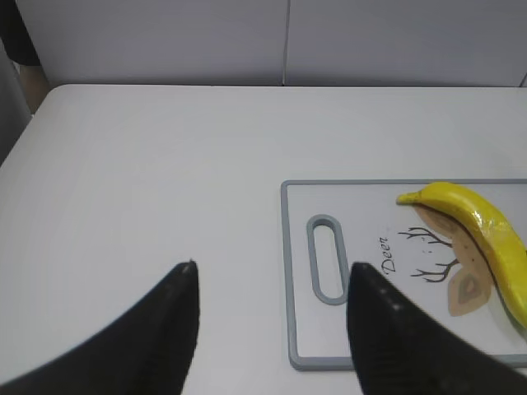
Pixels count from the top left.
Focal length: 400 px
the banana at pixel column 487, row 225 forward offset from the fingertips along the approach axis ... 11.4 inches
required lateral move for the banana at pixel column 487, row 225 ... right
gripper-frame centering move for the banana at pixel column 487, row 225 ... right: 9.1 inches and down: 4.7 inches
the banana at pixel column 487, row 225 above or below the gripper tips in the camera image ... above
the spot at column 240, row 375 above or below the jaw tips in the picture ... below
